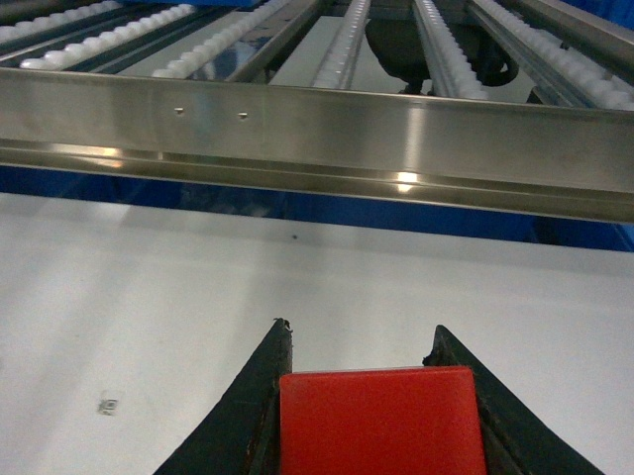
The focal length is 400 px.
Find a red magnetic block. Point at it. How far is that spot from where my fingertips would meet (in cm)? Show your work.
Where the fingertips would meet: at (359, 335), depth ~ 10.1 cm
Red magnetic block: at (408, 421), depth ~ 6.4 cm
Ahead = object depth - fingertip depth = 6.4 - 10.1 = -3.7 cm
Right of the fingertips ~ 0.5 cm
Down from the fingertips ~ 0.6 cm
Distance = sqrt(ahead**2 + right**2 + down**2) = sqrt((-3.7)**2 + 0.5**2 + 0.6**2) = 3.8 cm
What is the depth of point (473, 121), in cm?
30.7
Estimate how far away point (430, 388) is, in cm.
6.9
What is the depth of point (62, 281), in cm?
40.7
